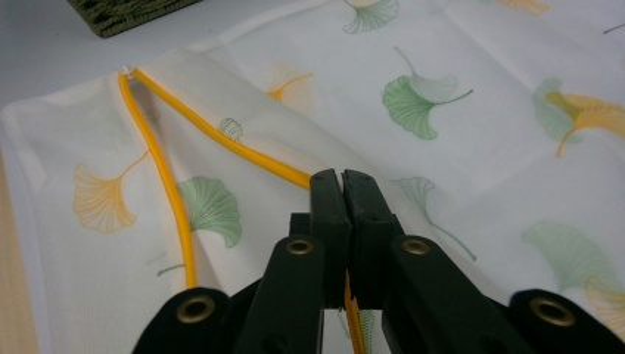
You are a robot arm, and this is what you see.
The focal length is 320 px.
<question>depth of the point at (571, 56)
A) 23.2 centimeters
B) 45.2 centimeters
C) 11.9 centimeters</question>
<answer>A) 23.2 centimeters</answer>
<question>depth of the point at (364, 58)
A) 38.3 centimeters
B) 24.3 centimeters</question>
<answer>B) 24.3 centimeters</answer>
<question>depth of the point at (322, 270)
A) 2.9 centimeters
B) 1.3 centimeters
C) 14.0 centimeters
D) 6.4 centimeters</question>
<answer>D) 6.4 centimeters</answer>
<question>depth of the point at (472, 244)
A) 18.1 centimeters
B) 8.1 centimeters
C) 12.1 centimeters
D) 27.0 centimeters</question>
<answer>A) 18.1 centimeters</answer>
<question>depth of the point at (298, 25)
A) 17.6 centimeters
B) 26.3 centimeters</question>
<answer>B) 26.3 centimeters</answer>
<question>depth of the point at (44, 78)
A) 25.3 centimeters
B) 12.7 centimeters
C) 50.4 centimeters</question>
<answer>A) 25.3 centimeters</answer>
